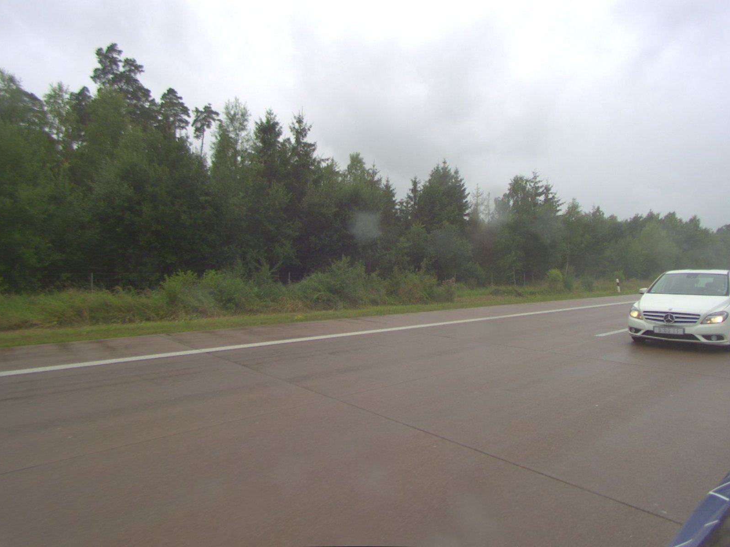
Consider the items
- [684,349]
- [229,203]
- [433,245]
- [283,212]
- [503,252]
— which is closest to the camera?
[684,349]

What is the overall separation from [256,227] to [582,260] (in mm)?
50638

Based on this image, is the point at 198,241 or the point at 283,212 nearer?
the point at 198,241

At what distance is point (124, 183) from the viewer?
73.6ft

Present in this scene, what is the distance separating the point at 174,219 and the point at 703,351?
24.2 m

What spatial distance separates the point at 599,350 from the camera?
832cm

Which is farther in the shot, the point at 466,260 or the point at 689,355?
the point at 466,260

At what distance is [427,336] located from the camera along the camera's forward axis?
10.3m

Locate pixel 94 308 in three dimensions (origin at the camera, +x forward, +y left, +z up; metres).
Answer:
(16.23, 9.75, -1.20)

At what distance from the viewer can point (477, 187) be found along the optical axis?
48.6 metres

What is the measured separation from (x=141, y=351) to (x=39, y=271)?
1555 centimetres

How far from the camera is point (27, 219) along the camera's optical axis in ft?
63.9

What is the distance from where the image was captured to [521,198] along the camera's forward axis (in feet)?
158

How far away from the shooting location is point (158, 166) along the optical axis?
23.2m

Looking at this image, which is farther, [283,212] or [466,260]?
[466,260]

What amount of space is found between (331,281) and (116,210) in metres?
11.5

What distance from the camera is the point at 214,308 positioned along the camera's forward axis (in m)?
19.1

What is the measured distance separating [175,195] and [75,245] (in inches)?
211

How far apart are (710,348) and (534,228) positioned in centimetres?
3877

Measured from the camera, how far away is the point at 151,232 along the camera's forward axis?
75.3 feet

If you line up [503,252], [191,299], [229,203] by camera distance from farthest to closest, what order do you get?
[503,252] > [229,203] > [191,299]

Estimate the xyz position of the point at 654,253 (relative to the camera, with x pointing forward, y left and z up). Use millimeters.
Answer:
(70512, -44812, 3019)

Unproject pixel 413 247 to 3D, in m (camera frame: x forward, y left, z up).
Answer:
(43.23, -4.58, 2.41)
